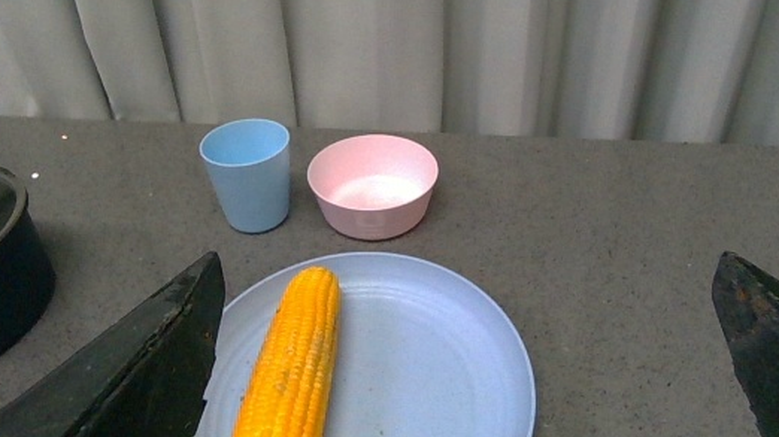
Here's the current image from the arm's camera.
the plate at (432,391) forward offset from fingertips along the approach axis	0.179 meters
jaw tips to the corn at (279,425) forward along the gripper's pointing direction	0.124 meters
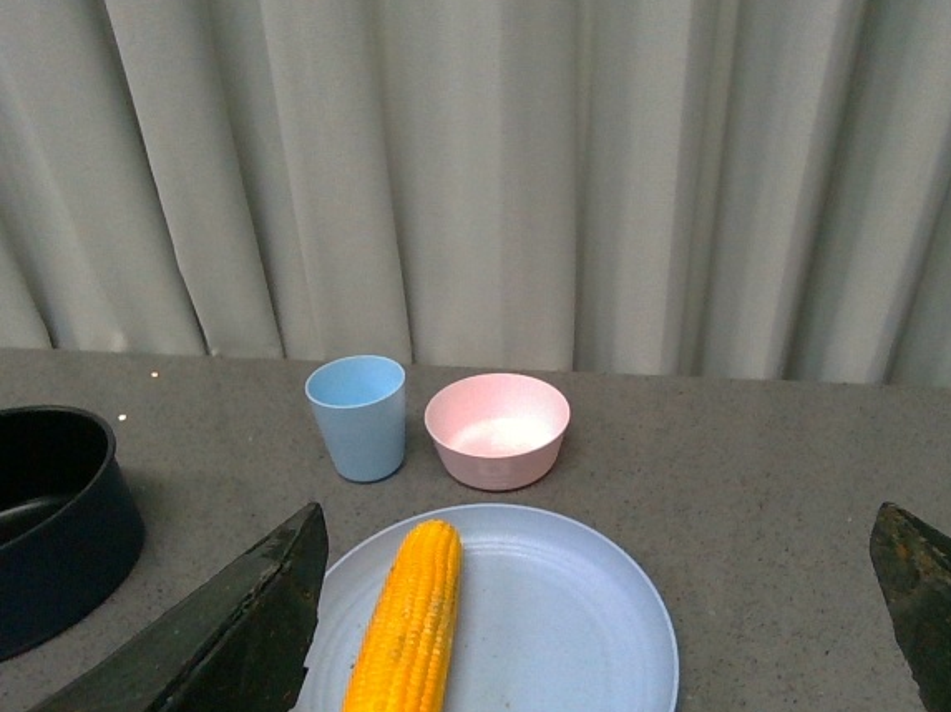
the corn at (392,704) forward offset from fingertips along the approach axis	0.120 meters
jaw tips to the plate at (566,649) forward along the gripper's pointing direction	0.186 meters
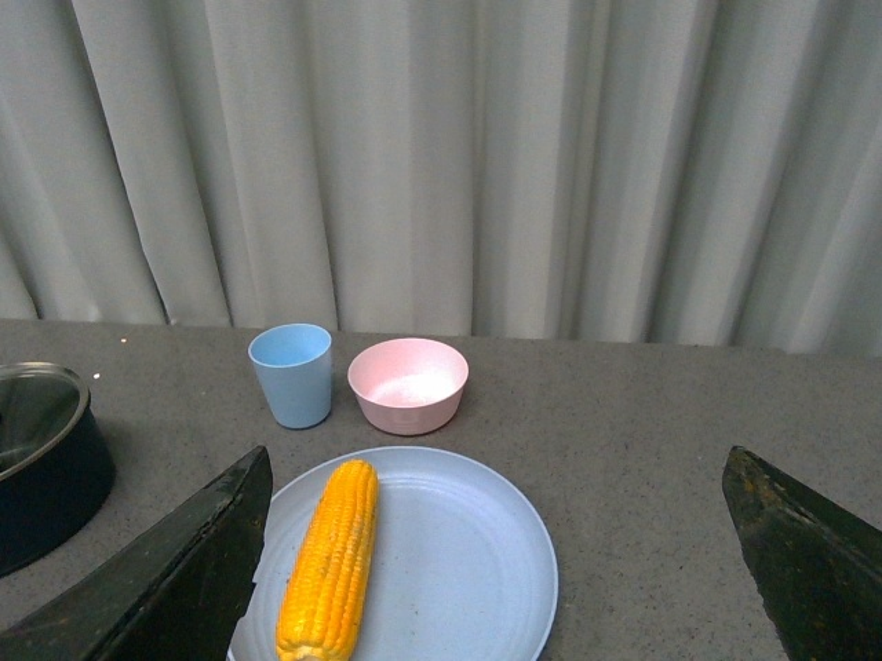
the corn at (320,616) forward offset from fingertips along the approach axis	0.118 meters
jaw tips to the plate at (463,570) forward along the gripper's pointing direction	0.183 meters
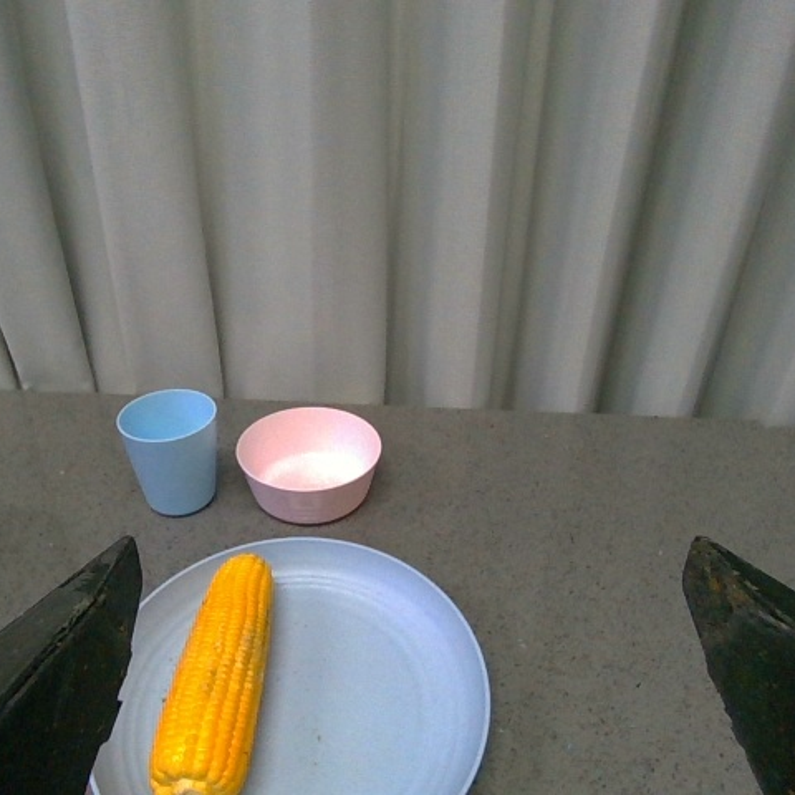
the corn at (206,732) forward offset from fingertips along the approach axis	0.121 meters
jaw tips to the plate at (375,704) forward along the gripper's pointing direction	0.170 meters
